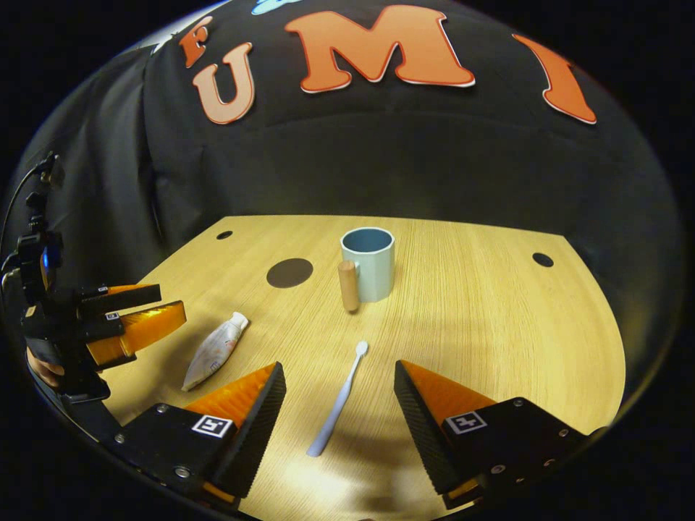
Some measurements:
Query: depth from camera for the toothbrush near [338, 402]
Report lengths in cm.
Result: 20.6 centimeters.
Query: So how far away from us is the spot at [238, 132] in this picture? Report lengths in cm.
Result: 50.3 centimeters.
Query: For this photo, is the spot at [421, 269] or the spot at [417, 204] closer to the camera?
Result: The spot at [421, 269].
